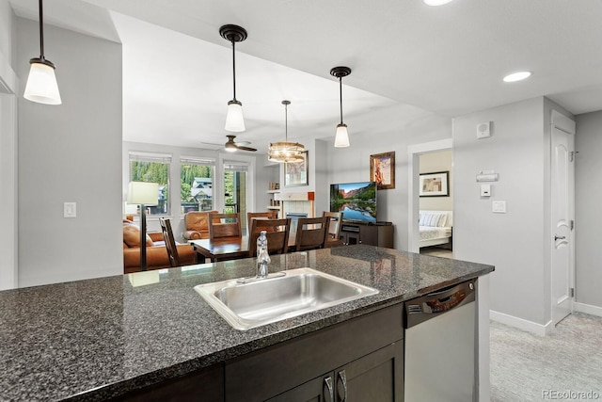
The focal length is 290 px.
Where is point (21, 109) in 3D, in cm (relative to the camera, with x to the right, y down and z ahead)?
(-192, -63, 202)

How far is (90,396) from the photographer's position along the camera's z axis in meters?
0.58

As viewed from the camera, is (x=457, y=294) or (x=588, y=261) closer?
(x=457, y=294)

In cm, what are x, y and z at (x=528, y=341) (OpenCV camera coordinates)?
(204, 126, 264)

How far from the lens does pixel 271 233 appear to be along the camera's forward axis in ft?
8.86

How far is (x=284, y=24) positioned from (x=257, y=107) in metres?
2.32

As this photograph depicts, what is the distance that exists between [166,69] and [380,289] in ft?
9.12

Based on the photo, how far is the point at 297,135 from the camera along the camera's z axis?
5.58m

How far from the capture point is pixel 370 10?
1.52 meters

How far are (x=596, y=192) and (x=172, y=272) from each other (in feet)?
14.0

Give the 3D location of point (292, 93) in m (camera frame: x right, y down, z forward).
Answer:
(-0.10, -1.25, 3.43)

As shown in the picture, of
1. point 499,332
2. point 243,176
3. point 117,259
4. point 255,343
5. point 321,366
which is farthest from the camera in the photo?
point 243,176

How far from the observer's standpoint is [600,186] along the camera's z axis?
125 inches

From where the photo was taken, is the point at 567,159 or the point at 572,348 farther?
the point at 567,159

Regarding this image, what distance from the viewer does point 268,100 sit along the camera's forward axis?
3.64 m

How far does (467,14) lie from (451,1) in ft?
0.60

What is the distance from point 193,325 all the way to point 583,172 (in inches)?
168

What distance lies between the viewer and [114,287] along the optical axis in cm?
125

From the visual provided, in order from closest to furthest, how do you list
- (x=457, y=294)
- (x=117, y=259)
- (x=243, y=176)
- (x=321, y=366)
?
(x=321, y=366) < (x=457, y=294) < (x=117, y=259) < (x=243, y=176)

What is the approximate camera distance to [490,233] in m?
3.10

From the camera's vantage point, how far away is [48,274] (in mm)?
2094

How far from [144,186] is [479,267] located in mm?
3154

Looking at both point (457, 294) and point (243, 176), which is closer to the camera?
point (457, 294)
